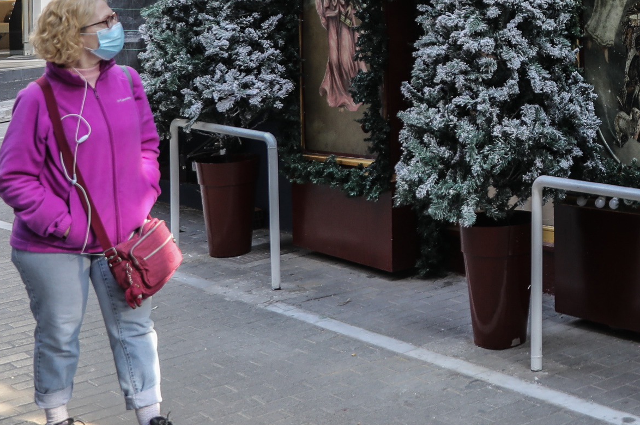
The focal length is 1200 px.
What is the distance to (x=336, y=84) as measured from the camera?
29.6ft

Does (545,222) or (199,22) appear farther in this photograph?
(199,22)

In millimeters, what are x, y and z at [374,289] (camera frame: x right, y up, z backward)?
(370, -519, -8143)

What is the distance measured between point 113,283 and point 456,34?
234 centimetres

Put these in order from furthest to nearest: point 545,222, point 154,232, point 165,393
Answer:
point 545,222
point 165,393
point 154,232

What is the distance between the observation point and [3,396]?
6.34 meters

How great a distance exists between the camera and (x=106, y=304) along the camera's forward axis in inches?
205

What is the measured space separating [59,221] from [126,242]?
11.8 inches

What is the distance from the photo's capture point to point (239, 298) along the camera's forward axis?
8.02 metres

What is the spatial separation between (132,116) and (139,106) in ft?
0.36

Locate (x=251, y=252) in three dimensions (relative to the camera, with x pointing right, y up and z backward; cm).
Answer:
(-52, -30, -935)

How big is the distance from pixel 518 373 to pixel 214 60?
151 inches

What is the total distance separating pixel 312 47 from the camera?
923 centimetres

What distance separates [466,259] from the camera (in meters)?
6.67

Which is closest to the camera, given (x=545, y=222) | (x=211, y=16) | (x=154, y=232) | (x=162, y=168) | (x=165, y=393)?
(x=154, y=232)

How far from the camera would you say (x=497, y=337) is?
6.65 metres

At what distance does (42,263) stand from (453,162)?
2.39 m

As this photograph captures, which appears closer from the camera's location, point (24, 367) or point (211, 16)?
point (24, 367)

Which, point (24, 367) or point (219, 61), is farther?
point (219, 61)

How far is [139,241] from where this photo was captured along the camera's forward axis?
5.13 meters

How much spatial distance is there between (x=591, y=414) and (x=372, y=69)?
337cm

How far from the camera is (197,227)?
1032 centimetres

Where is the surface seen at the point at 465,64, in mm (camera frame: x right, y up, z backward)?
(773, 790, -6357)
